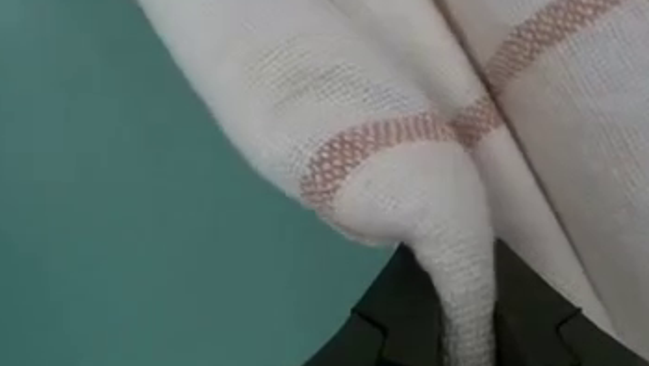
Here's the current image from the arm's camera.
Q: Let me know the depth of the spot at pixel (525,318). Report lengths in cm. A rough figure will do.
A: 7 cm
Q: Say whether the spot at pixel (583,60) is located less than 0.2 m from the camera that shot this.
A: yes
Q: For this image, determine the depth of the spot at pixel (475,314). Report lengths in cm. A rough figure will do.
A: 8 cm
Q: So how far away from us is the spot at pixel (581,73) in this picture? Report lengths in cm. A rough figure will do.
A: 12 cm
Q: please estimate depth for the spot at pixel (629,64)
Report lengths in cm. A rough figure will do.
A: 11 cm
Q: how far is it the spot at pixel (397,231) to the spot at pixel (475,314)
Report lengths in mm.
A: 17 mm
